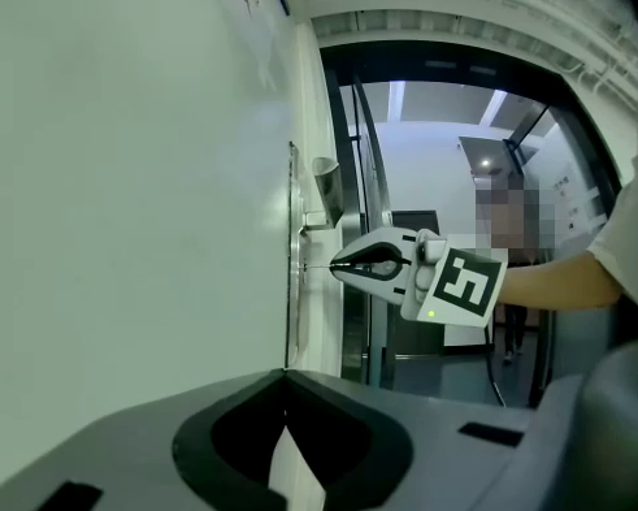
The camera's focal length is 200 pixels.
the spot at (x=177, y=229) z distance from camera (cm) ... 8.6
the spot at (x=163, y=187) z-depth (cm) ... 7.6
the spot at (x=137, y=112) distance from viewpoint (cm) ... 5.6
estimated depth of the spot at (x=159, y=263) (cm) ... 7.3
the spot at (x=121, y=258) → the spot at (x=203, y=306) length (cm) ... 5.8
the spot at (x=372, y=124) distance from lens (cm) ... 80.7
